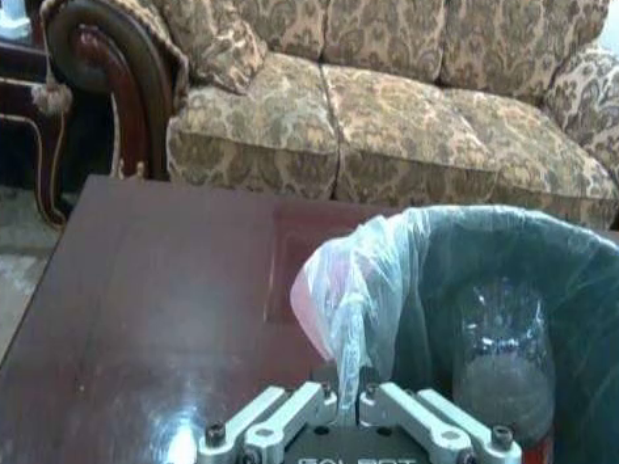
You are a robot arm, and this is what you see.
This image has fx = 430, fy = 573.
- Which of the point at <112, 345> and the point at <466, 109> is at the front, depth-wise?
- The point at <112, 345>.
- Which sits closer to the camera, the point at <91, 113> or the point at <135, 214>, in this frame?
- The point at <135, 214>.
- At what distance from the camera does the point at <294, 133> appear (metres)?
- Around 1.33 m.
- How far into the scene is the point at <33, 117>, counting from the camera (metres)?
- Around 1.32 m.
- From the viewpoint of this shot, is the point at <83, 76> under 0.9 m away? Answer yes or no.
- No.
- Estimate, in the real 3D scene, the distance from the point at <33, 117> to the point at <112, 345>. (Unit: metres)
- Around 0.97 m.
